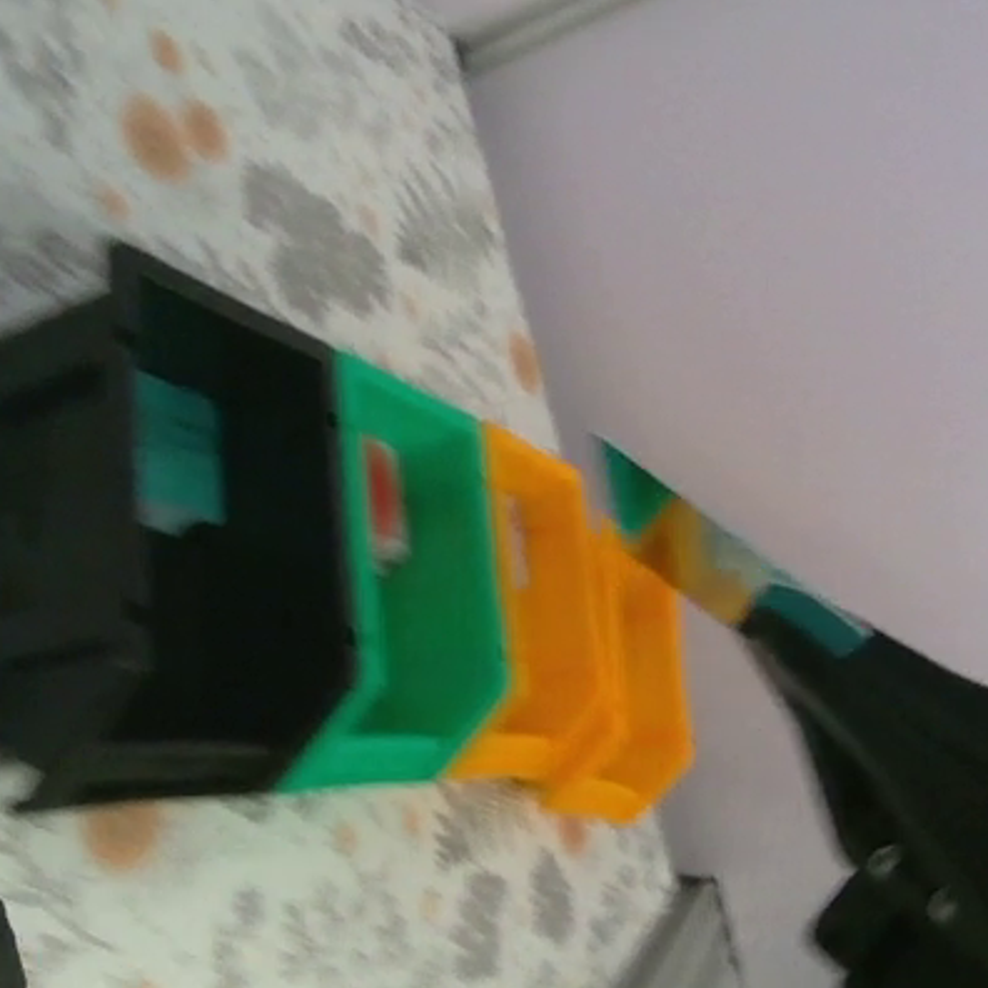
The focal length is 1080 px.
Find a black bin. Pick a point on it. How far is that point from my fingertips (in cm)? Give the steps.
Where the fingertips would meet: at (526, 956), depth ≈ 9.5 cm
Black bin: at (173, 363), depth ≈ 41.9 cm
Forward = object depth − fingertip depth = 41.9 − 9.5 = 32.4 cm
Right of the fingertips ≈ -13.1 cm
Down from the fingertips ≈ -11.3 cm
Straight-line distance = √(forward² + right² + down²) = √(32.4² + (-13.1)² + (-11.3)²) = 36.7 cm
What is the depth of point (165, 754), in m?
0.363
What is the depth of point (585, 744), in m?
0.635
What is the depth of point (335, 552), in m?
0.422
